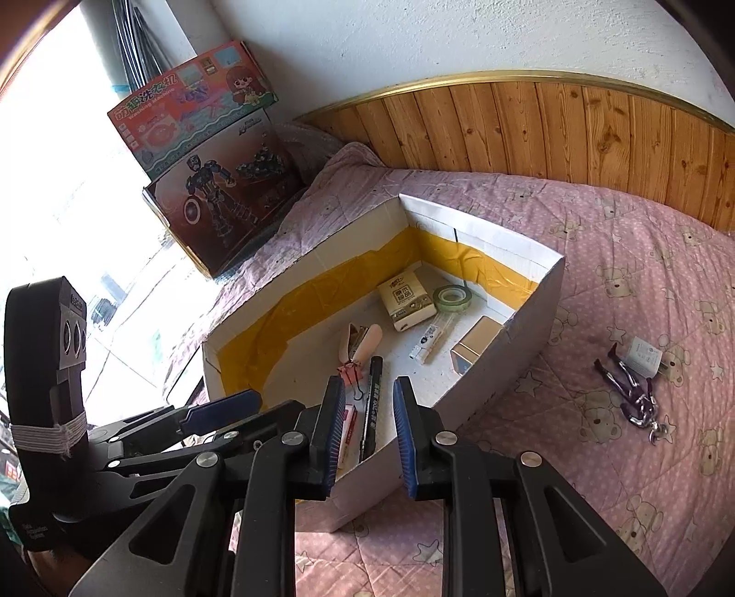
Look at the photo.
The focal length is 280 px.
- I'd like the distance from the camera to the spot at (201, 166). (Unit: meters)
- 0.583 m
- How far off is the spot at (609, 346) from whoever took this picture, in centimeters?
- 22.0 cm
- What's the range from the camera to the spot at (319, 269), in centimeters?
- 32.6 cm
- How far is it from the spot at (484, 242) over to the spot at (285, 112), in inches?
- 33.8 in
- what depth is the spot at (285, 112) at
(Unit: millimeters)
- 742 mm
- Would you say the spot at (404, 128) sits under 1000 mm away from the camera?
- Yes
